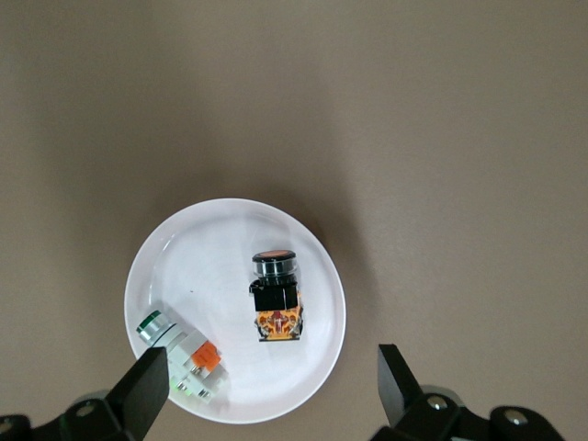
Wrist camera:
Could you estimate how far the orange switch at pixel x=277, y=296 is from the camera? 27.3 cm, roughly.
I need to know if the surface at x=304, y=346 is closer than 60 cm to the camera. Yes.
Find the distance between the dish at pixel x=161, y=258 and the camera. That's 30.6 cm.
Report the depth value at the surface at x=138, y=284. Estimated at 30.3 cm.
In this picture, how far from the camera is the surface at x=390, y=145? I'd say 28.8 cm.
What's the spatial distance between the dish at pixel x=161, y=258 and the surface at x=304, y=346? Close to 14.3 cm.
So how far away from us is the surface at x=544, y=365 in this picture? 28.1 cm or so.
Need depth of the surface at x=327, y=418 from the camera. 30.1 cm.
